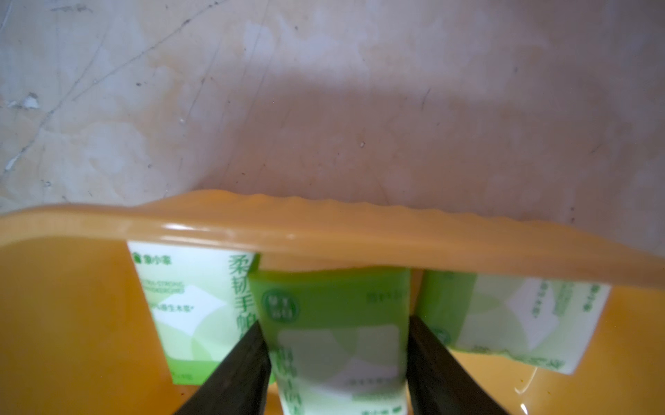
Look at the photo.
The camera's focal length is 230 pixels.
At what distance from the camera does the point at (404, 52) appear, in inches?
3.9 inches
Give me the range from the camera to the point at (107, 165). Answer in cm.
11.2 centimeters
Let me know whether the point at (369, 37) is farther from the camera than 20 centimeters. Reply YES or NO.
NO
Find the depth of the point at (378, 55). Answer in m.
0.099 meters
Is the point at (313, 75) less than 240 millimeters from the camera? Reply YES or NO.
YES
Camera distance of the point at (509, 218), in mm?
115 millimeters
